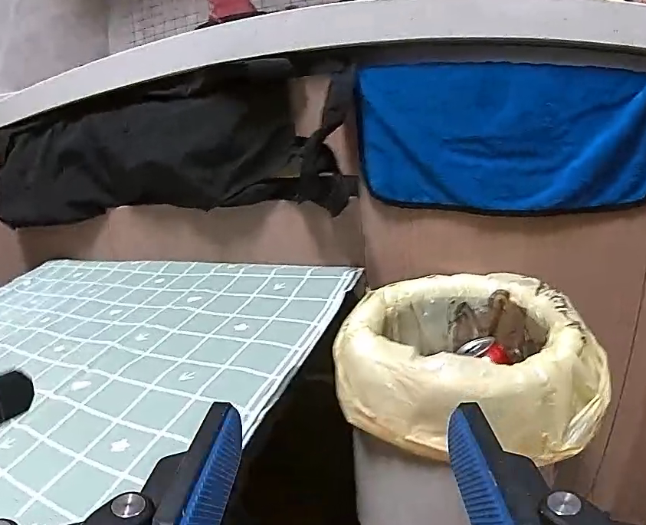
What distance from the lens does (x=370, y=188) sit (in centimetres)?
55.2

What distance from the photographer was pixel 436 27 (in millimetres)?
454

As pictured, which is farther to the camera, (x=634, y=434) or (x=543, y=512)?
(x=634, y=434)

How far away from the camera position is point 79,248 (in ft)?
2.578

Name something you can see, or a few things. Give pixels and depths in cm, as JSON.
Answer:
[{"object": "can", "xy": [489, 340], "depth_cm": 51.6}]

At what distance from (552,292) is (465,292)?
10.4 centimetres

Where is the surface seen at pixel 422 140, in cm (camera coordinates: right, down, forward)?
(11.1, -13.9, 51.3)

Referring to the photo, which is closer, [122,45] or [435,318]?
[435,318]

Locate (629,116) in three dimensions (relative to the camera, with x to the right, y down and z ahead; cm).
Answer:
(33.3, -16.7, 42.0)

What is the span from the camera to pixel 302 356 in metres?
0.428

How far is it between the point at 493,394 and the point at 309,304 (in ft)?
0.792

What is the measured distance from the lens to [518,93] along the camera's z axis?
0.462 metres

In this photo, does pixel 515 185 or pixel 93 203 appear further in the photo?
pixel 93 203

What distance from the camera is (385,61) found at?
20.03 inches

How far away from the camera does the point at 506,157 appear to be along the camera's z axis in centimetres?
48.9

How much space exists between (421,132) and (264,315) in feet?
0.880

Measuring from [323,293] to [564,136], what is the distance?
12.87 inches

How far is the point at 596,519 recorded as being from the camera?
0.065 meters
